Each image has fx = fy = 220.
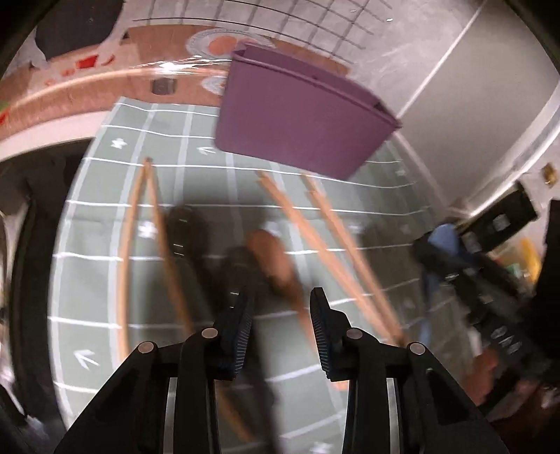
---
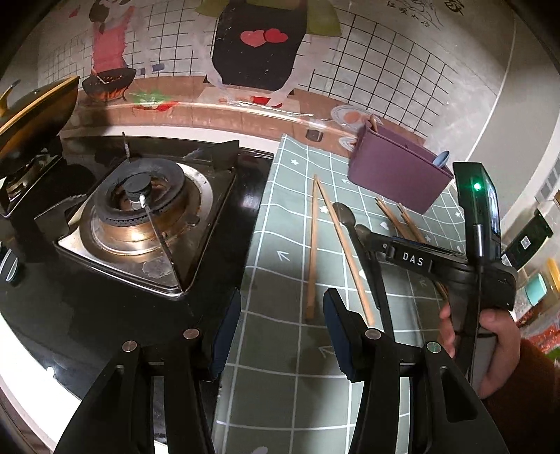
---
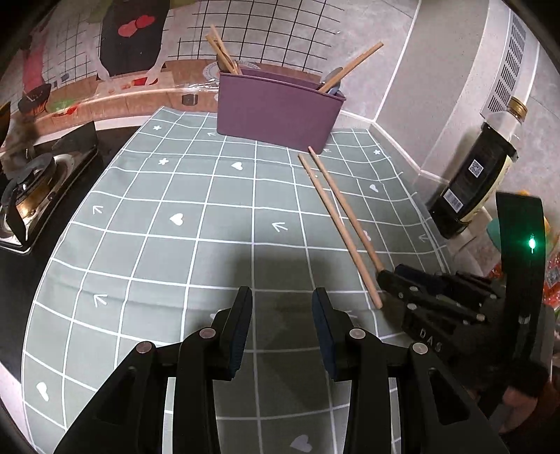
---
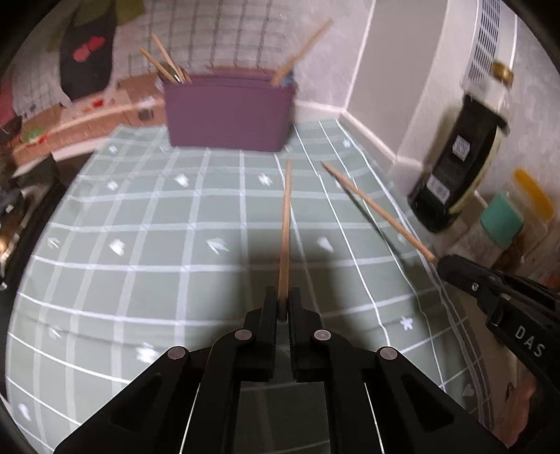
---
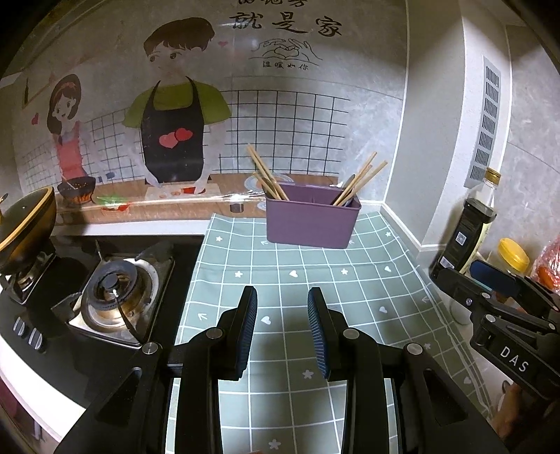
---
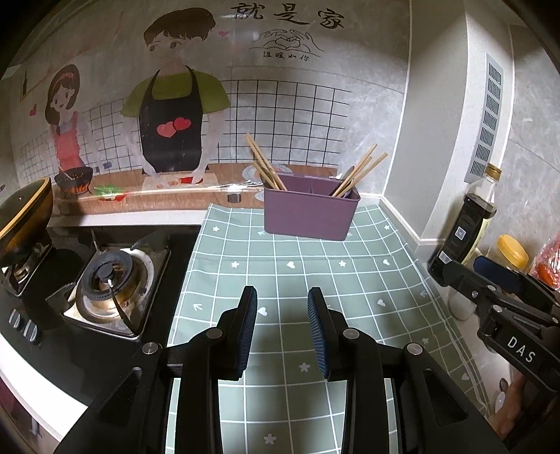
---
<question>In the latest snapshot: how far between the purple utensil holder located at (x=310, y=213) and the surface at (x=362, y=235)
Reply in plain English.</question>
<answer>My estimate is 15 centimeters.</answer>
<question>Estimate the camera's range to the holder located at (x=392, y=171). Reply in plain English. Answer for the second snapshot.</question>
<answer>Its depth is about 32 centimeters.</answer>
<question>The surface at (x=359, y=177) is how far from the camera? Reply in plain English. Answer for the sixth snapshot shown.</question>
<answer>The depth is 40 centimeters.</answer>
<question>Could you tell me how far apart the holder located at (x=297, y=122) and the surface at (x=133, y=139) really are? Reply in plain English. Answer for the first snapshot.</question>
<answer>Roughly 17 centimeters in a straight line.</answer>
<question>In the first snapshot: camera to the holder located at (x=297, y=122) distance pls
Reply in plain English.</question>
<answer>It's about 18 centimeters away.</answer>
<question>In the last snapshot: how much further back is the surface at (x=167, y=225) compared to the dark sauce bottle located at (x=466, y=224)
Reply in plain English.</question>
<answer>Around 16 centimeters deeper.</answer>
